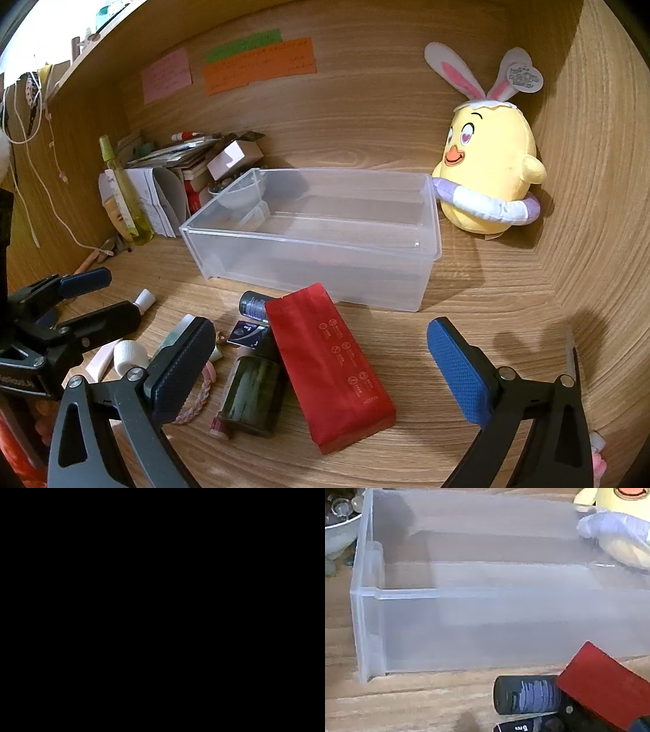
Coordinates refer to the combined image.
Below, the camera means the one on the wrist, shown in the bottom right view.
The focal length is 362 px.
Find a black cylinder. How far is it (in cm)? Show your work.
Pixel: (527, 695)
Edge pixels: (527, 675), (527, 715)
Apparent span = 715 - 675 = 40 px
Real span: about 2.6 cm
Depth = focal length * real span / apparent span = 362 * 2.6 / 40 = 23.5 cm
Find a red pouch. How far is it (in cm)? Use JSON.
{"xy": [639, 698], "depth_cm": 22.3}
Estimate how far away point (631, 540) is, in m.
0.332
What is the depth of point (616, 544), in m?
0.360
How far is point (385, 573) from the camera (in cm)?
34.1
